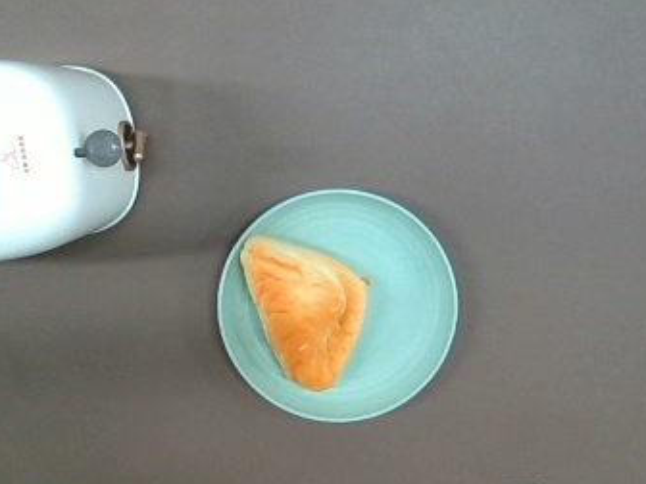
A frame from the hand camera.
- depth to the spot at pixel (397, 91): 61.0 centimeters
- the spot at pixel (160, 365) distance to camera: 65.4 centimeters
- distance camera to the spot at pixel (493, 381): 65.0 centimeters
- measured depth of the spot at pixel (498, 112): 61.1 centimeters
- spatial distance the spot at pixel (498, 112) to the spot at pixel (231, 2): 23.7 centimeters
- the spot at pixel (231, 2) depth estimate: 60.1 centimeters
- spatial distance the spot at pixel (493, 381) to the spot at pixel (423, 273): 11.8 centimeters
